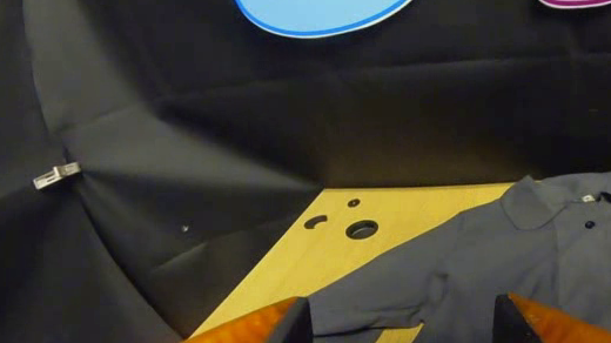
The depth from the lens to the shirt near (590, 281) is 0.31 m.
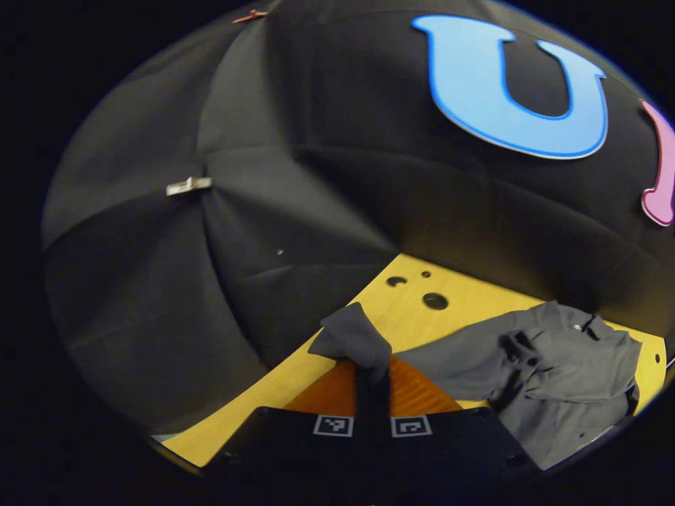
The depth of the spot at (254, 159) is 0.45 m.
